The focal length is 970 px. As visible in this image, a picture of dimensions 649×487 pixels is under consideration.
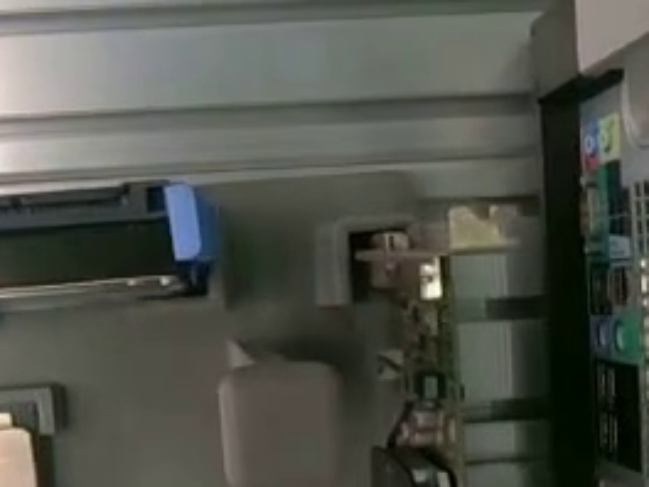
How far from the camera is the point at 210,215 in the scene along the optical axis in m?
0.215

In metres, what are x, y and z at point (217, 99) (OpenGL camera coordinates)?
(-0.042, 0.055, -0.377)

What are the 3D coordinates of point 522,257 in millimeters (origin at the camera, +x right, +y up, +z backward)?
(76, -6, -386)

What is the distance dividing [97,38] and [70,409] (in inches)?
5.61

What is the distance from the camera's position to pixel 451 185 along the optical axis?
386 millimetres

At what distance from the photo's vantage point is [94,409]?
356mm

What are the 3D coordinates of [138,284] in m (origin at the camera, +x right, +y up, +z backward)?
(-0.045, -0.010, -0.229)

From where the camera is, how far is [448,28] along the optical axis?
389mm

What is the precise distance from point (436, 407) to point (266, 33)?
0.532ft

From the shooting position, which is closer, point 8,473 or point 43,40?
point 8,473

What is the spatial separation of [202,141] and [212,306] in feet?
0.252

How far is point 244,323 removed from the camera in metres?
0.365

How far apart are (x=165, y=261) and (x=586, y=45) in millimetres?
179

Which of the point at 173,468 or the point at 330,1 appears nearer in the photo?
the point at 173,468

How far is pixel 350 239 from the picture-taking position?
34.1 centimetres

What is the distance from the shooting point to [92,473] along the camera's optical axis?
35.4cm

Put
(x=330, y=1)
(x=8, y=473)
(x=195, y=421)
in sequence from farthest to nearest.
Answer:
(x=330, y=1) > (x=195, y=421) > (x=8, y=473)

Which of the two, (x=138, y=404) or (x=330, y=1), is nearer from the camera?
(x=138, y=404)

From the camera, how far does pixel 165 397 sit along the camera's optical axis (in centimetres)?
36.0

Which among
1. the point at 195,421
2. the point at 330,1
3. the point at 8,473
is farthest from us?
the point at 330,1

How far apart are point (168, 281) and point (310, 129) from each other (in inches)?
6.37

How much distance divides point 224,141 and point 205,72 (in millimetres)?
27

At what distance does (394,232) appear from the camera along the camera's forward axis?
326 millimetres
